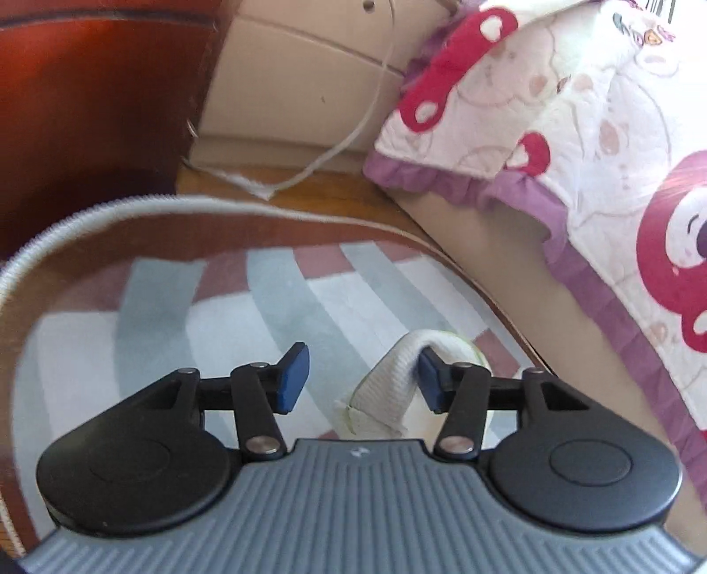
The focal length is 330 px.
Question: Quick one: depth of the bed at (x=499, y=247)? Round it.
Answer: Roughly 44cm from the viewpoint.

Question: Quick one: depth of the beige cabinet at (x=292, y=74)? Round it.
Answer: Roughly 35cm from the viewpoint.

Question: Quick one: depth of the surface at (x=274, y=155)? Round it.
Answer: Roughly 44cm from the viewpoint.

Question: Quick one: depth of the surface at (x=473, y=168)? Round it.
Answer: Roughly 43cm from the viewpoint.

